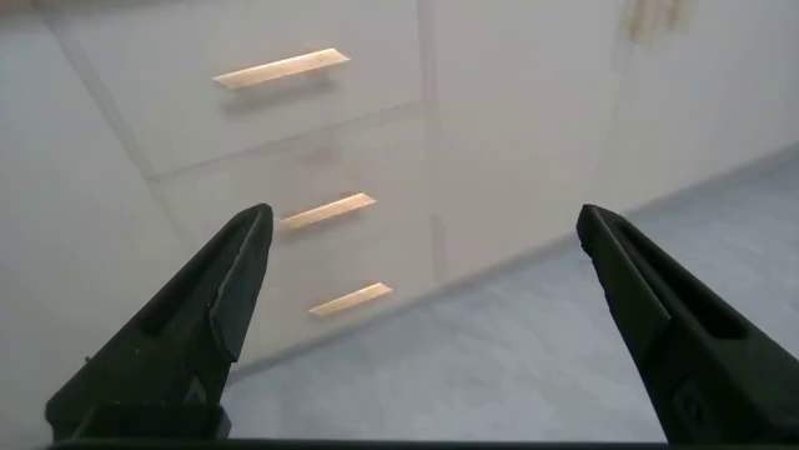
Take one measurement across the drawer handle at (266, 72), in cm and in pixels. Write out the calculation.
Physical size ≈ 15.8 cm
Edges: (222, 83), (341, 54)
Size in the image = √((341 − 222)² + (83 − 54)²) = 122 px
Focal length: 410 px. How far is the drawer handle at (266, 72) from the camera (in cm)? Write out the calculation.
Distance from the camera = focal length × physical size ÷ size in the image = 410 × 15.8 ÷ 122 = 53.1 cm
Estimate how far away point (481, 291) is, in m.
1.023
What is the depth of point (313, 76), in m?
0.564
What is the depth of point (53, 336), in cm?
64.4
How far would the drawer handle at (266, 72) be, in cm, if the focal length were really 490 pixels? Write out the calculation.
Distance from the camera = focal length × physical size ÷ size in the image = 490 × 15.8 ÷ 122 = 63.5 cm
